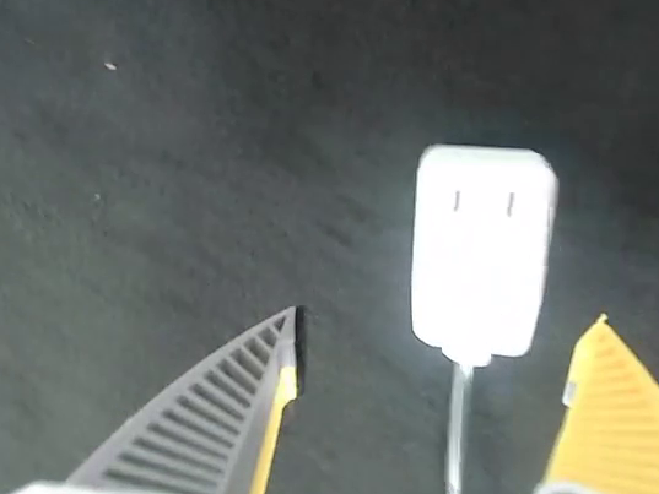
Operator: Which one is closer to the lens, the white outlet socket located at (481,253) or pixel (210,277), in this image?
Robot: The white outlet socket located at (481,253) sits closer.
